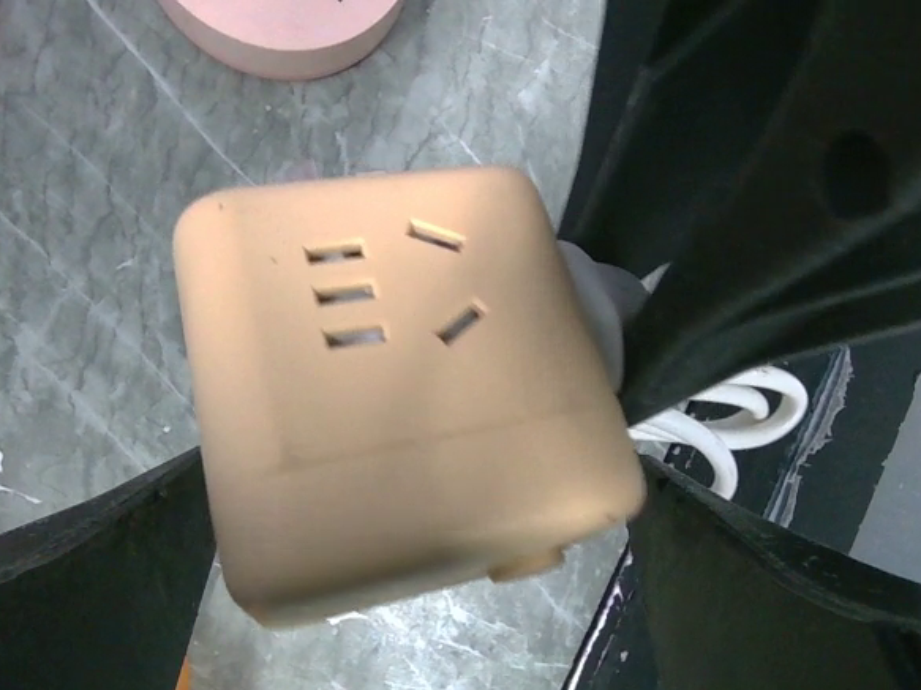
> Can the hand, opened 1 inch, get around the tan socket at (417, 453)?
No
